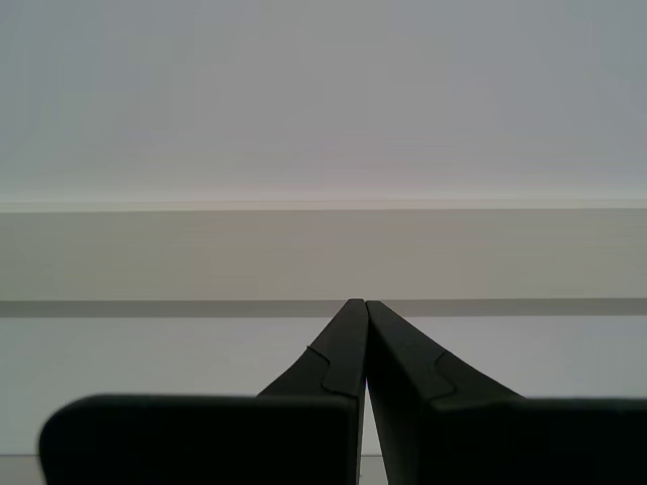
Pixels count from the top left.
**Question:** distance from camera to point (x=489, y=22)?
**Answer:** The range from the camera to point (x=489, y=22) is 32.1 cm.

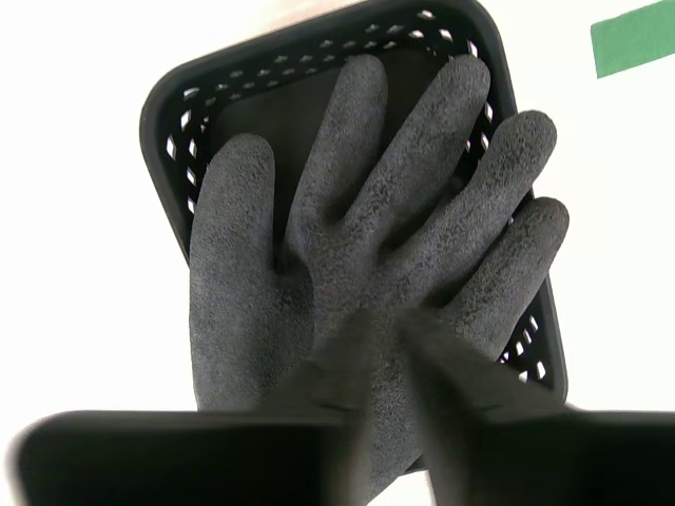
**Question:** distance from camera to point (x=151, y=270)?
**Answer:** The range from the camera to point (x=151, y=270) is 21.3 cm.

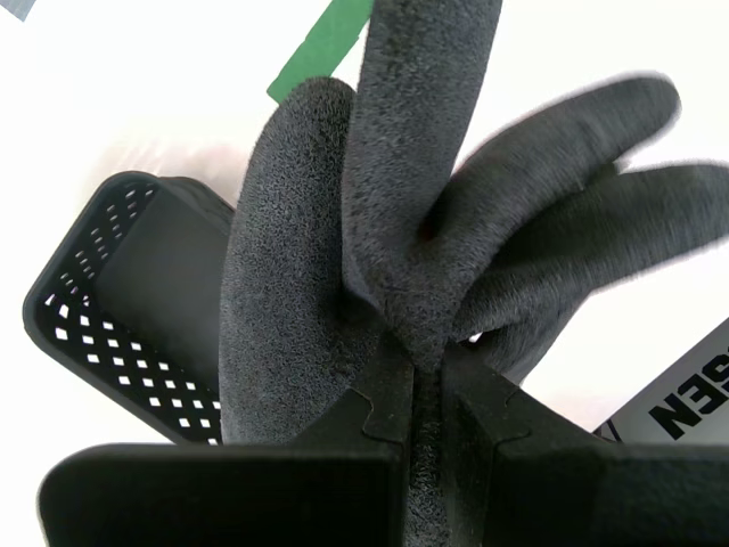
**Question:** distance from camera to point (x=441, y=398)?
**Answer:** The range from the camera to point (x=441, y=398) is 8.2 cm.

